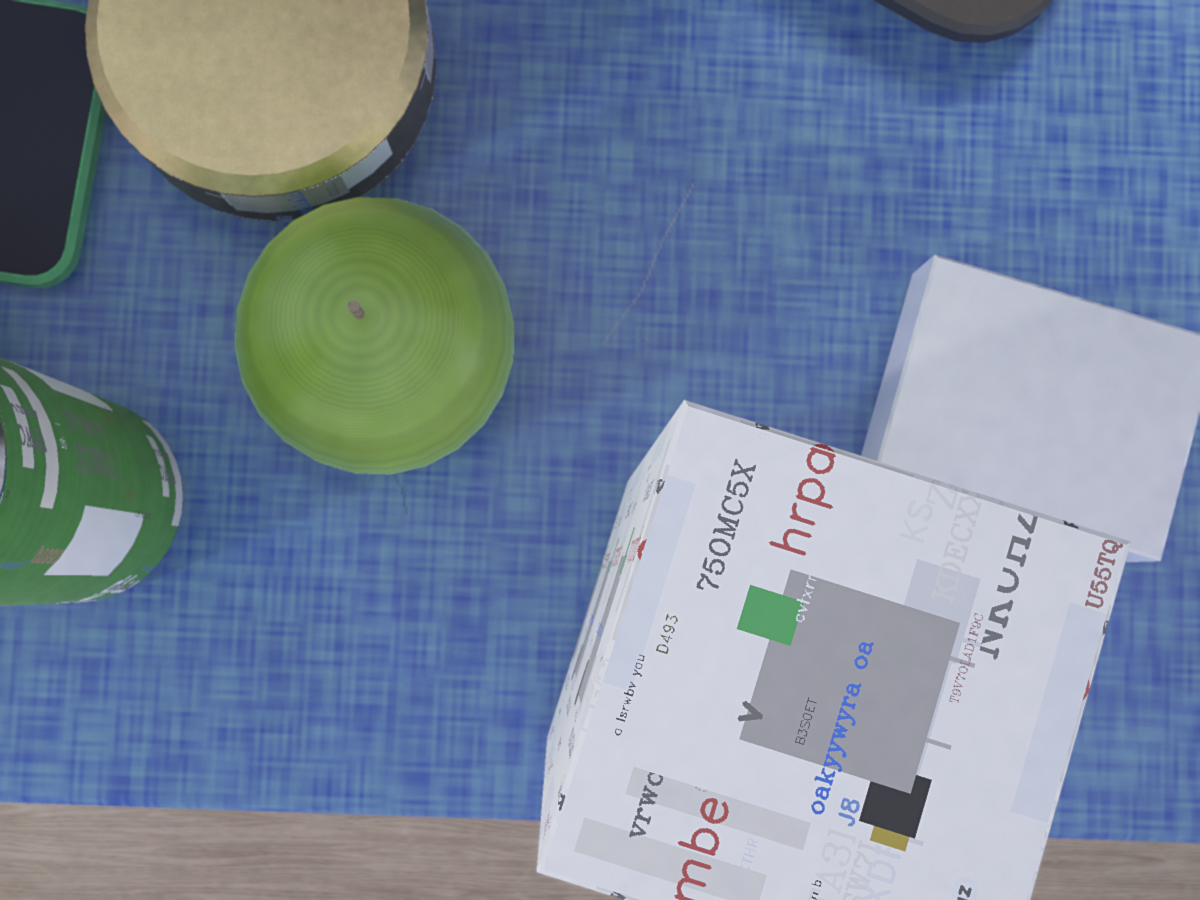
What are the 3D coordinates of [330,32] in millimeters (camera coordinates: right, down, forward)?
(-67, -103, 371)

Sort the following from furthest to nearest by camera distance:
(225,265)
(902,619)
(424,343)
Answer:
(225,265)
(424,343)
(902,619)

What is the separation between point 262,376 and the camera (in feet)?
1.138

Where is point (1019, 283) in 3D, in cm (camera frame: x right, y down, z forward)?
(10.6, -4.2, 37.9)

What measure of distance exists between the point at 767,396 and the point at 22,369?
188 millimetres

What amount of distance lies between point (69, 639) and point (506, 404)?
0.424ft

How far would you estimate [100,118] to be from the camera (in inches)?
15.68

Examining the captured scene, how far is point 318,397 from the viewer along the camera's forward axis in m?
0.341

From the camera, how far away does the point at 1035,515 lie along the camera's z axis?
0.216 metres

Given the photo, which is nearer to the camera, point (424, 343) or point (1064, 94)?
point (424, 343)

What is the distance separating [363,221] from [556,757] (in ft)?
0.453

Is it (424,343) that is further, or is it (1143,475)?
(1143,475)

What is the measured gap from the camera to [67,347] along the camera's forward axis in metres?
0.398

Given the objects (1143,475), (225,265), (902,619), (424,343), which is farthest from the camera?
(225,265)

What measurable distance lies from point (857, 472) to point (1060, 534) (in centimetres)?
3.1

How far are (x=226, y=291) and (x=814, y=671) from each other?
0.785ft

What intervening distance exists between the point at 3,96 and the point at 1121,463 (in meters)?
0.304

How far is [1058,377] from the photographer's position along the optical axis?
0.377 meters

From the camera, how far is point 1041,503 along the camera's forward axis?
0.375 m

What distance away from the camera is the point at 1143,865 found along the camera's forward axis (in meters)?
1.297

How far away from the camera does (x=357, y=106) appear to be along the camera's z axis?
0.370m

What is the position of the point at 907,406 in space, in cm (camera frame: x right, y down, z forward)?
(7.7, -1.1, 37.6)
